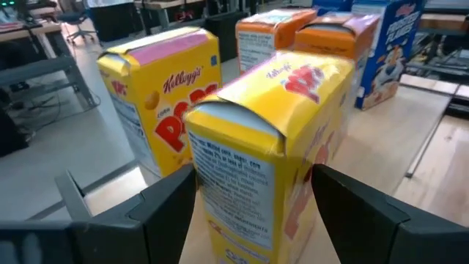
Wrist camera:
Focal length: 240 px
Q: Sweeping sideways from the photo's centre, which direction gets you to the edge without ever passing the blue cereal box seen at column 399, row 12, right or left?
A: left
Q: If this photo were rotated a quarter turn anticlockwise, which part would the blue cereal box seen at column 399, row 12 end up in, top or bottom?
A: top
